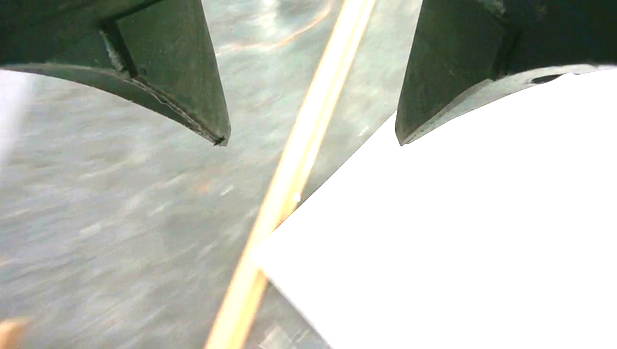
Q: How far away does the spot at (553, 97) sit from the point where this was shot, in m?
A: About 0.255 m
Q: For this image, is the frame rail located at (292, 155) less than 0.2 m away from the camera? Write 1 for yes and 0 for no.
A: 0
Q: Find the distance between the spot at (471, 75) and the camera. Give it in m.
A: About 0.079 m
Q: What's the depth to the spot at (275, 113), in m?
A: About 0.297 m
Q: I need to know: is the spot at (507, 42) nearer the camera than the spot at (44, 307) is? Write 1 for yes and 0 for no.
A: 1
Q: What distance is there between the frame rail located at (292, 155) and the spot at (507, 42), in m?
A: About 0.224 m
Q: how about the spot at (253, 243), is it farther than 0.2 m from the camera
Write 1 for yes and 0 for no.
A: 1
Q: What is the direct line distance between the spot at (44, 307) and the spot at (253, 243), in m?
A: About 0.210 m
